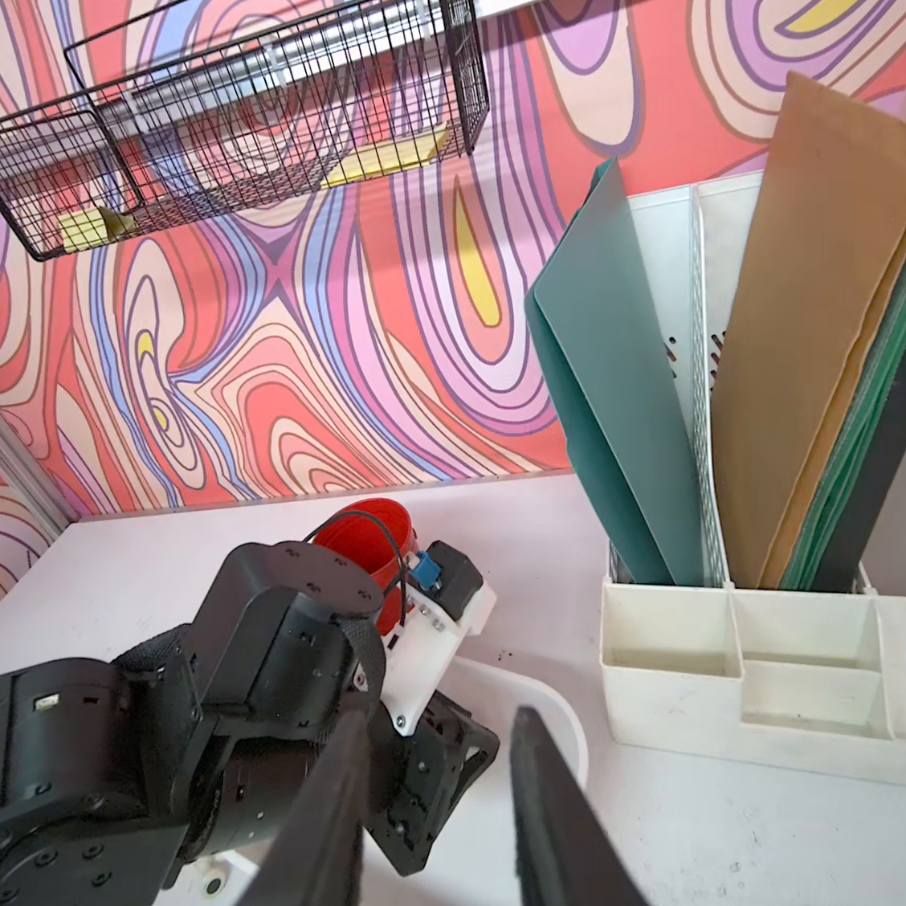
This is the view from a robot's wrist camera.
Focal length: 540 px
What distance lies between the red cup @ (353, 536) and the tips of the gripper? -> 437 mm
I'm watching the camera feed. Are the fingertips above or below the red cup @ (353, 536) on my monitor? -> below
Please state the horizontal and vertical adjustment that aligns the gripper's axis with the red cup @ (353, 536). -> 90 mm to the left and 231 mm down
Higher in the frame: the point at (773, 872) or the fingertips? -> the fingertips
